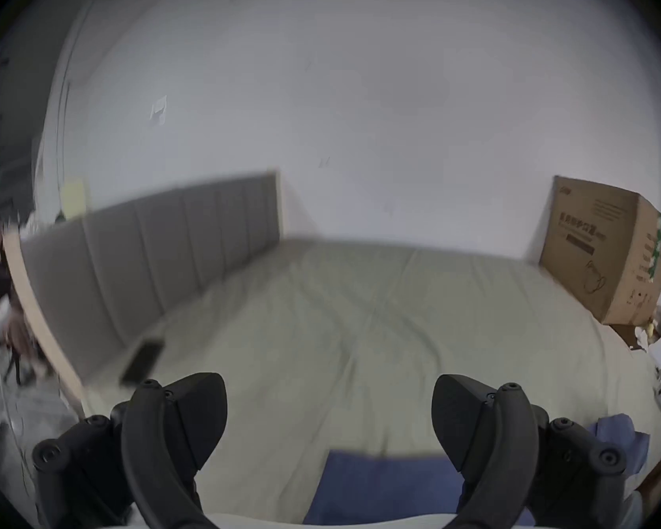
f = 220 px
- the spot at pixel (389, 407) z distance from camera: 31.2 centimetres
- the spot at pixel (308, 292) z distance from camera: 66.6 centimetres
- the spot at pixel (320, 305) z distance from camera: 59.5 centimetres
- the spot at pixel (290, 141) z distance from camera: 106.9 centimetres
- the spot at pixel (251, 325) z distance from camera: 51.9 centimetres
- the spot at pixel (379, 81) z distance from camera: 83.2 centimetres
